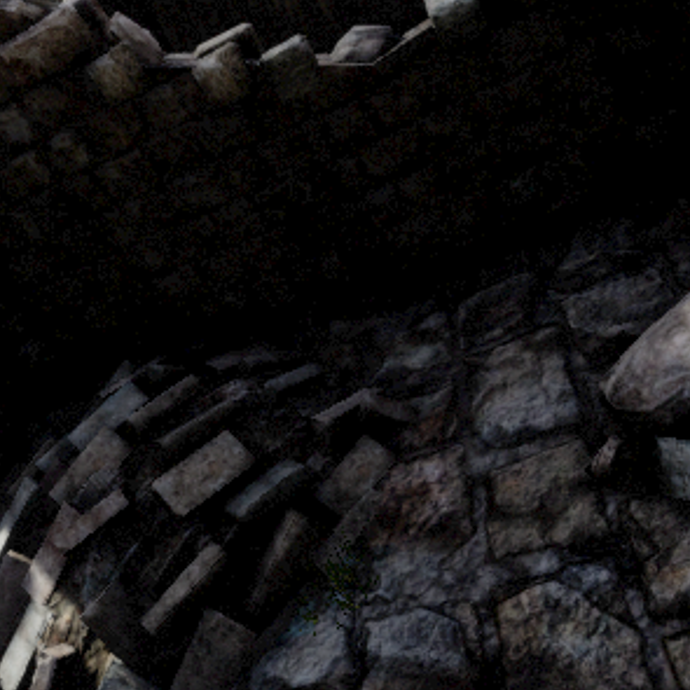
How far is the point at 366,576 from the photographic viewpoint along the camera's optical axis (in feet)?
16.6

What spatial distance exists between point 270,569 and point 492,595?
4.72 ft

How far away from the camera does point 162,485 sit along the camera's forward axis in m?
5.44

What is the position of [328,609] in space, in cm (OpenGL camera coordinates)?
(-14, -170, -497)

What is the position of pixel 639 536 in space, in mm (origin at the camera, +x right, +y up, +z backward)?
(1610, -1055, -4490)

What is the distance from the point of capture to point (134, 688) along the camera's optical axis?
190 inches

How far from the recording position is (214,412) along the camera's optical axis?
19.6ft

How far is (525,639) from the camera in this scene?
435 cm

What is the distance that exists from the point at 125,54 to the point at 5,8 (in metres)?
1.03

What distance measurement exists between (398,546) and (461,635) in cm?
77

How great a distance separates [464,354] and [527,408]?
865mm

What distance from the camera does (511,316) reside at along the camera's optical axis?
20.8 feet

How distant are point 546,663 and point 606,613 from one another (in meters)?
0.42

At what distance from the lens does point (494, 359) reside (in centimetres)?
606

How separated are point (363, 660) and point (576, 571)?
4.40 ft

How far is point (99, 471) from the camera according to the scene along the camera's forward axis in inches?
233

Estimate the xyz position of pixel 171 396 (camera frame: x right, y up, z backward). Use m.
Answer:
(-1.51, -0.43, -6.30)

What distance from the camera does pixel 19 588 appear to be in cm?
561
